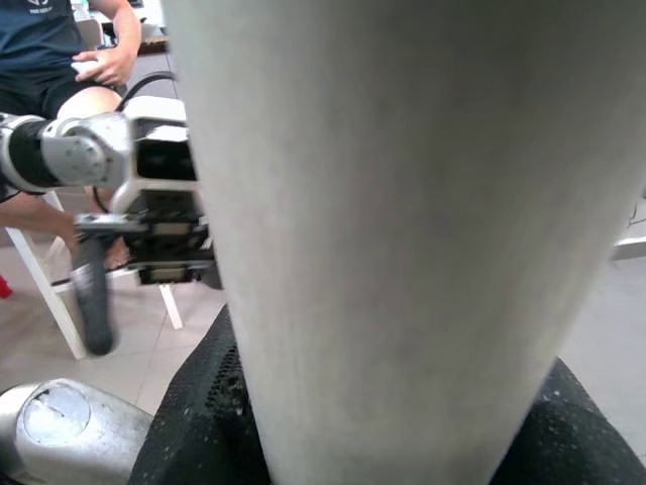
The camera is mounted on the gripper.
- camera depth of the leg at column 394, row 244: 4.6cm
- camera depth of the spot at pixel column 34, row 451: 31.1cm
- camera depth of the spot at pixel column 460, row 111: 4.0cm
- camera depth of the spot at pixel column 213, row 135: 4.8cm
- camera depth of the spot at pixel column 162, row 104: 23.7cm
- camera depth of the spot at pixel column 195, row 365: 6.6cm
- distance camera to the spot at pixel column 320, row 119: 4.2cm
